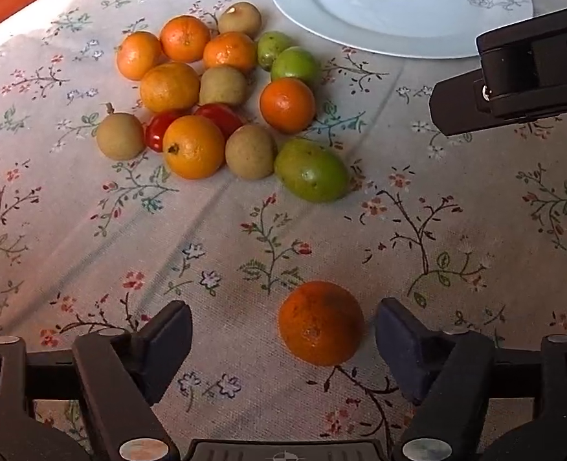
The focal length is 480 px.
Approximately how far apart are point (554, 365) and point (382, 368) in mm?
99

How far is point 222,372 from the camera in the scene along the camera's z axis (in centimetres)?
17.9

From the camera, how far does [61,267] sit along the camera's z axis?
21.1 cm

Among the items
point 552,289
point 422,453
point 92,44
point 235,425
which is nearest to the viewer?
point 422,453

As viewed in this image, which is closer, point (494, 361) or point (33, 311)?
point (494, 361)

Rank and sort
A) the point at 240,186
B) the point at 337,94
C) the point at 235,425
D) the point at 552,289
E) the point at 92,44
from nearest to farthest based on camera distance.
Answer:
1. the point at 235,425
2. the point at 552,289
3. the point at 240,186
4. the point at 337,94
5. the point at 92,44

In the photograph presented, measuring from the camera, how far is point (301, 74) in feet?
0.848

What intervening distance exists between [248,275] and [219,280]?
1.2cm

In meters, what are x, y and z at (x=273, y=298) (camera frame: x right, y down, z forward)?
(-0.004, 0.028, 0.198)

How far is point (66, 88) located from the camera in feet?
0.981

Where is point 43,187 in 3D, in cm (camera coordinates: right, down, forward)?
(-13.3, -2.2, 24.4)

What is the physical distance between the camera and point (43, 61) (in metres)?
0.323

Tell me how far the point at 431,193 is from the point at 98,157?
0.590ft

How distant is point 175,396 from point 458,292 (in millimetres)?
122

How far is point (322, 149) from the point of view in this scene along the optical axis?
21.6 centimetres

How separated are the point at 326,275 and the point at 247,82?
14.1cm

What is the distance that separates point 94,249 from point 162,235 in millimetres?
34

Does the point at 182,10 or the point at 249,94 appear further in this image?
the point at 182,10

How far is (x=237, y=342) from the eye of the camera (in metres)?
0.186

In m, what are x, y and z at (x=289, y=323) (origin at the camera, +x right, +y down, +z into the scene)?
(0.002, 0.033, 0.171)

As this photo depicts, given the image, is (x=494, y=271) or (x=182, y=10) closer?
(x=494, y=271)

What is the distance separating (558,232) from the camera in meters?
0.209

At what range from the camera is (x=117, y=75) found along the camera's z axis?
303 millimetres
